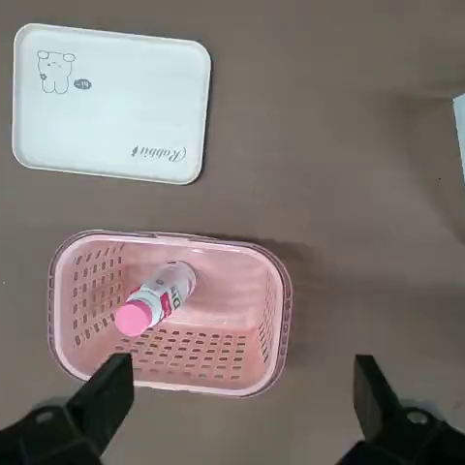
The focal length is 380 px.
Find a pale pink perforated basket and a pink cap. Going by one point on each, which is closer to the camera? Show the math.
Pale pink perforated basket: pixel (222, 344), depth ≈ 59.2 cm
Pink cap: pixel (134, 317), depth ≈ 42.7 cm
Depths: 42.7 < 59.2
Closer to the camera: pink cap
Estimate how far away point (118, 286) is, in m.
0.613
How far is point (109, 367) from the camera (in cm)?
12.5
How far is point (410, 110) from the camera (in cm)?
59.4
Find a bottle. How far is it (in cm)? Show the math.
Position in the image: (169, 288)
Edge pixels: (142, 284), (169, 315)
Size in pixels = √((169 − 142)² + (315 − 284)²) = 41 px
True size ≈ 5.2 cm
Depth = focal length × true size ÷ size in pixels = 380 × 5.2 ÷ 41 = 48.2 cm
